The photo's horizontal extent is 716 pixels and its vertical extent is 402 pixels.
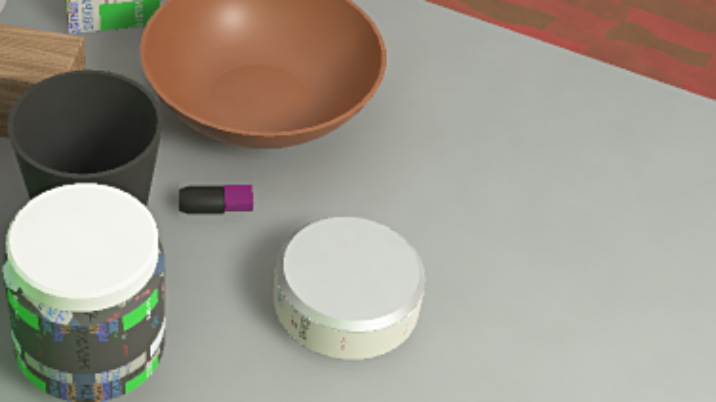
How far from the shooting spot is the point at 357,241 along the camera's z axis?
769 mm

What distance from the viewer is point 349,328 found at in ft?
2.391

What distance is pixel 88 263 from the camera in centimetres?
65.8

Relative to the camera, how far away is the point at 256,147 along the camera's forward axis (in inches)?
32.60

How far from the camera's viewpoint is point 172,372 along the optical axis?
2.407 ft
